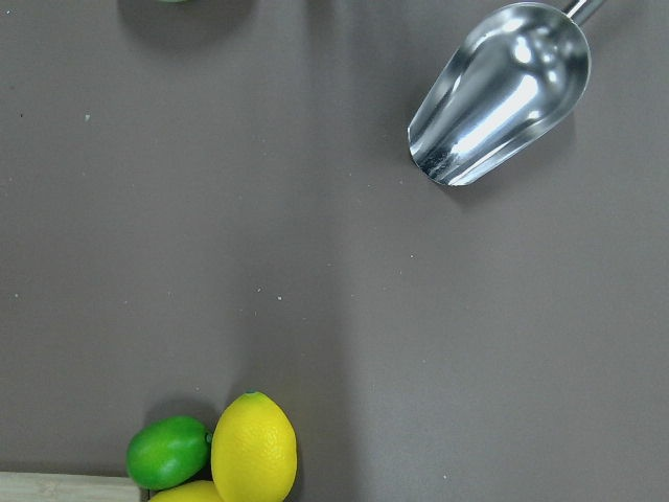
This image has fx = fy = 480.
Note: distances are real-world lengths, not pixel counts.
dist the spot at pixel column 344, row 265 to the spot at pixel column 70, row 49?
0.331 meters
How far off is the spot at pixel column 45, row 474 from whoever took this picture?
0.436 meters
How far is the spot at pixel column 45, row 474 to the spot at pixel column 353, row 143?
0.407 meters
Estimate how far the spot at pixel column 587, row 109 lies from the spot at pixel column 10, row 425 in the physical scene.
0.581 meters
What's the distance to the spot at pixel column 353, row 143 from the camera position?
0.418 meters
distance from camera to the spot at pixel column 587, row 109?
0.395 meters
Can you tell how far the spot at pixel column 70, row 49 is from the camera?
0.456 meters
